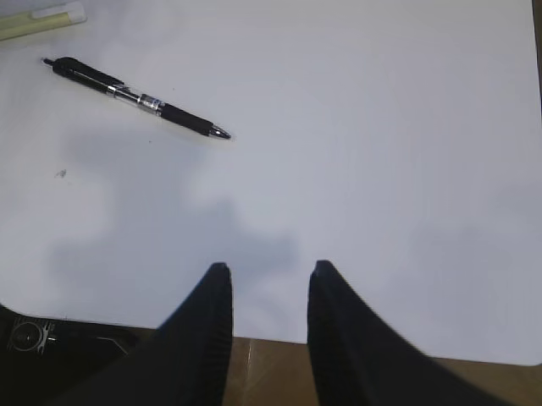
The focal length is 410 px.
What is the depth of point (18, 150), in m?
0.295
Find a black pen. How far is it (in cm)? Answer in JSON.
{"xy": [69, 68], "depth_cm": 30.6}
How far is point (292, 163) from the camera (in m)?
0.327
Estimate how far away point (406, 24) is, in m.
0.378
